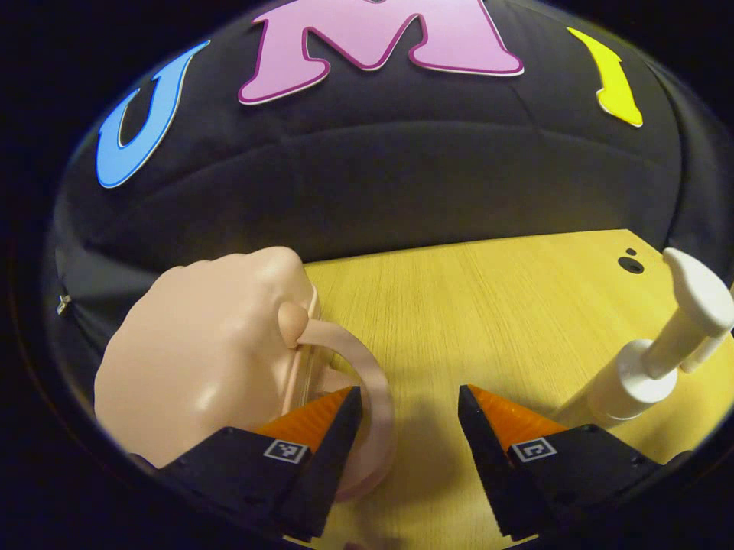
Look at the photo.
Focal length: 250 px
camera-nearest of the point at column 601, row 206 and the point at column 256, row 360: the point at column 256, row 360
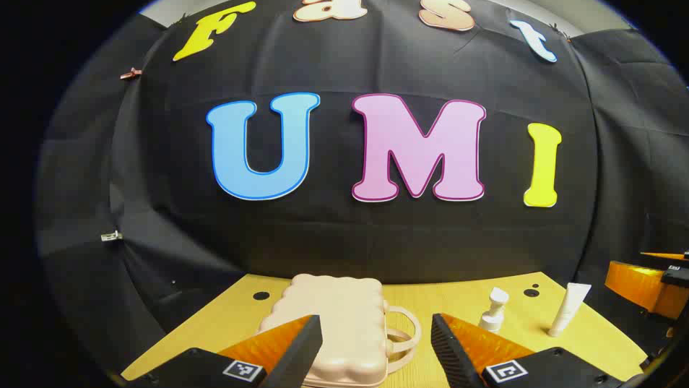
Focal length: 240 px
camera-nearest of the point at column 351, row 287 and the point at column 433, row 97: the point at column 351, row 287
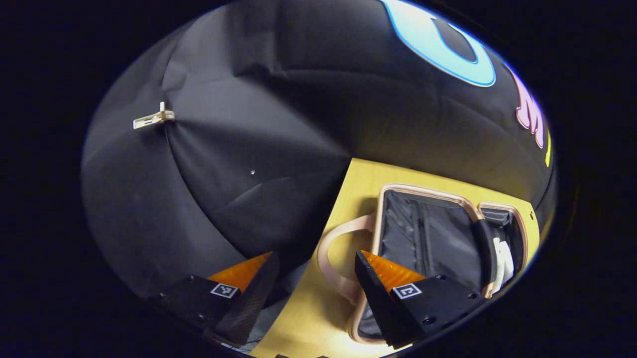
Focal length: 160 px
camera-nearest of the point at column 433, row 269 and the point at column 267, row 235: the point at column 433, row 269
